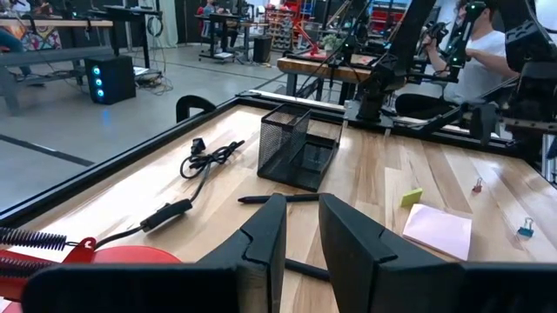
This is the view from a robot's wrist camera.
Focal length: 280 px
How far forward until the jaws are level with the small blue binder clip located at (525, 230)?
Roughly 0.227 metres

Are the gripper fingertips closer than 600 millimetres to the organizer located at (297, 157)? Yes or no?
Yes

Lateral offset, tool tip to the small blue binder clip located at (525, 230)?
Right: 0.320 metres

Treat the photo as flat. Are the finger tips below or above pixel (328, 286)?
Above

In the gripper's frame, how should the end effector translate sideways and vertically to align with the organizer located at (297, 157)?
Right: 0.019 metres; down: 0.118 metres

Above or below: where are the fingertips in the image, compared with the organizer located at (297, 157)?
Below

